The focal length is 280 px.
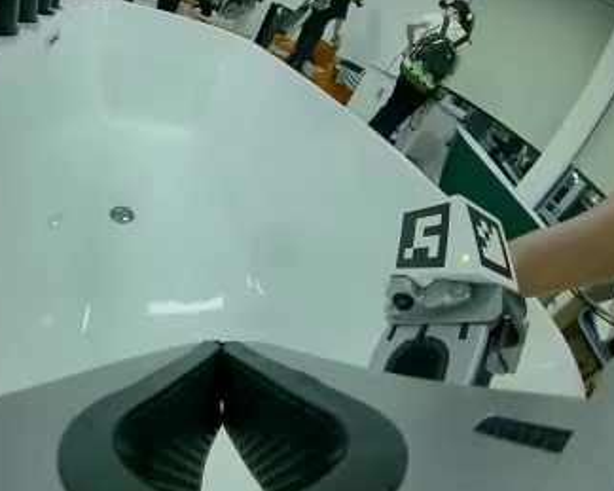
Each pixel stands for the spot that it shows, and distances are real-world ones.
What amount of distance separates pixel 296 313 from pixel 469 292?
0.493 m

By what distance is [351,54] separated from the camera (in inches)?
144.18

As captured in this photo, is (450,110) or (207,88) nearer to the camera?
(207,88)

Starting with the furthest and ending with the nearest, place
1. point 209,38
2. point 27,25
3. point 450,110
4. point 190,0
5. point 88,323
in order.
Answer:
point 190,0, point 450,110, point 209,38, point 88,323, point 27,25

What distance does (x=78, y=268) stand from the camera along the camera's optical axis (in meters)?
0.479

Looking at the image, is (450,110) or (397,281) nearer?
(397,281)

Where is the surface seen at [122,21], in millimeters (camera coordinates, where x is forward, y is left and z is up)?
(693, 618, 813)

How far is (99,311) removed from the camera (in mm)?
462

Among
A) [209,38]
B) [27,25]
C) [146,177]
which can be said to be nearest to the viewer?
[27,25]

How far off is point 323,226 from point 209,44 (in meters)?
0.898

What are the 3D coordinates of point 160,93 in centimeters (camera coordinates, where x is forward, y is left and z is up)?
(91.6, 54.9, 59.7)

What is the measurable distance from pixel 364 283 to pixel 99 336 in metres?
0.520

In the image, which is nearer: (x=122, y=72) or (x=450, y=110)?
(x=122, y=72)

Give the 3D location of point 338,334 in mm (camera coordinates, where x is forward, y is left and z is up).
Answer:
(611, -68, -184)

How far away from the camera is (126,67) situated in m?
0.787

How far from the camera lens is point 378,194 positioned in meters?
0.576

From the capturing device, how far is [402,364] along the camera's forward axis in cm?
23.8

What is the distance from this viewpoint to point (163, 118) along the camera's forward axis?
973mm

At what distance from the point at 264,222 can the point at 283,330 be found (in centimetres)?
29.1

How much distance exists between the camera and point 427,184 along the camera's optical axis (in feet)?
1.670

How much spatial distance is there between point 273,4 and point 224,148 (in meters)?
5.334

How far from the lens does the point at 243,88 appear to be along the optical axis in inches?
36.90

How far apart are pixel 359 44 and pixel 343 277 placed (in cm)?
416.3
